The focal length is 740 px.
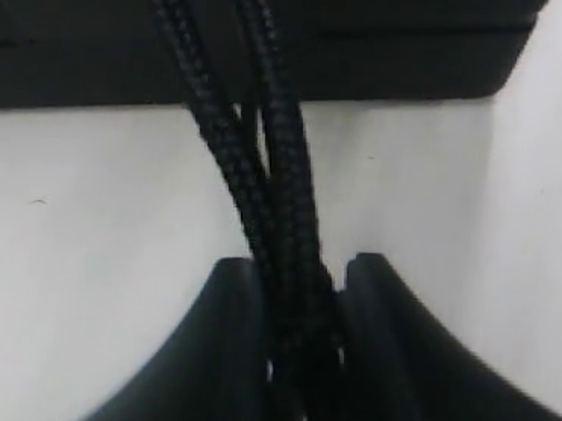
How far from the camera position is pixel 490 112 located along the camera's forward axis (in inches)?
12.82

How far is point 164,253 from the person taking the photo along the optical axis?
0.316 m

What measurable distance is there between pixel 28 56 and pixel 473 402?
0.247 meters

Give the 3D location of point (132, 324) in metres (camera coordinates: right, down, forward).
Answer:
(-0.060, 0.046, 0.309)

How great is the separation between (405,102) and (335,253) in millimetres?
76

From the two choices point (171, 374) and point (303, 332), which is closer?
point (171, 374)

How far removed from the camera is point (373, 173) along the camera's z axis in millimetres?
321

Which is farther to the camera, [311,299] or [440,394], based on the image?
[311,299]

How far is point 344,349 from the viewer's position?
11.5cm

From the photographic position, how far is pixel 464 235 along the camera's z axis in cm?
31.1

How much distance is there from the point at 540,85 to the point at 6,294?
24.6 cm

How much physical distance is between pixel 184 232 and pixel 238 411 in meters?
0.243

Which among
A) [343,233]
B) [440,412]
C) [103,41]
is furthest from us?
[343,233]

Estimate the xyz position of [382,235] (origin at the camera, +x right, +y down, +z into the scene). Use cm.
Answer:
(4.3, 1.0, 31.3)

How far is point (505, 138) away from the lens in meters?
0.322

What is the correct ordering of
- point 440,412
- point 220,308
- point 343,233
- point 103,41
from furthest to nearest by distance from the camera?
point 343,233, point 103,41, point 220,308, point 440,412

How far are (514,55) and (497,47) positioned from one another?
0.013m

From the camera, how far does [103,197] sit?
0.325m

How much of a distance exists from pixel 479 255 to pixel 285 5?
0.136m

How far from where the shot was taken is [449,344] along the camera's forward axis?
88 millimetres

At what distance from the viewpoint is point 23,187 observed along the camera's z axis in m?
0.329

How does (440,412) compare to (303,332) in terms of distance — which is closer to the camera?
(440,412)

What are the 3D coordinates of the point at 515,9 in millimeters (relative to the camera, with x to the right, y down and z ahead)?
(79, -67, 245)
